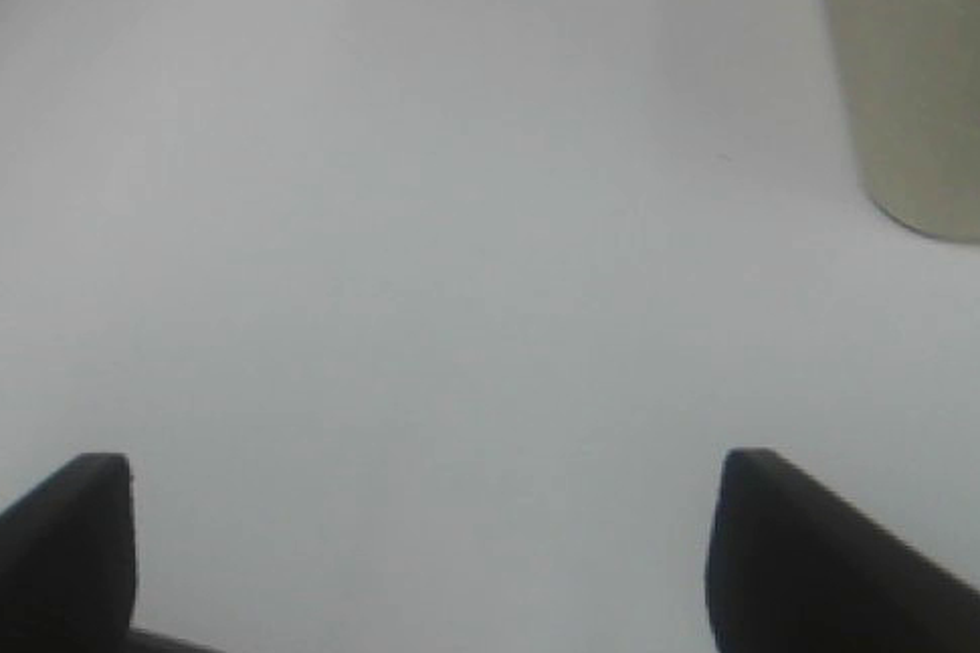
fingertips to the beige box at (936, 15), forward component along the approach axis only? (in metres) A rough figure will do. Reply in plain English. The gripper's remaining advance to be level with the beige box at (936, 15) is 0.25 metres.
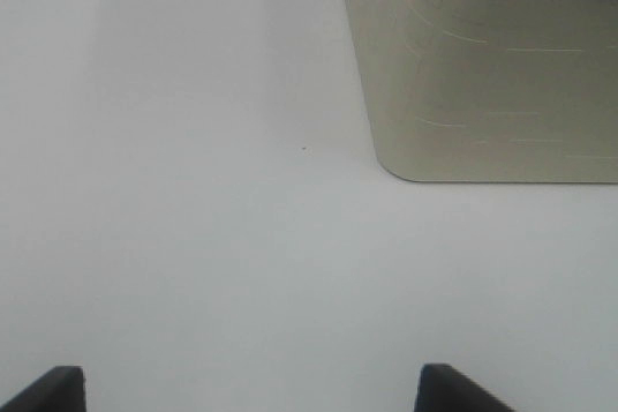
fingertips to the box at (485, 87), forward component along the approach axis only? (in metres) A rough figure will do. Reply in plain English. The gripper's remaining advance to be level with the box at (485, 87) is 0.26 metres.
